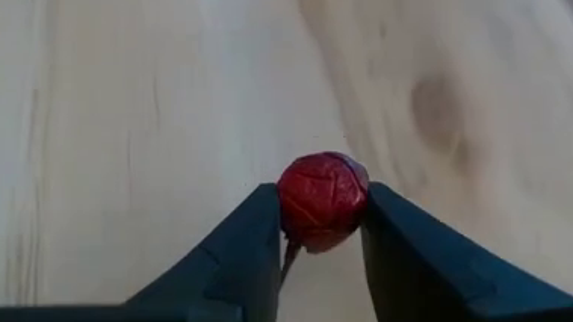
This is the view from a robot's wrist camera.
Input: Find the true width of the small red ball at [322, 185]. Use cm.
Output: 1.7 cm wide.
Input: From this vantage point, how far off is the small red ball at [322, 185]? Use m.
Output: The camera is 0.095 m from the small red ball at [322, 185].
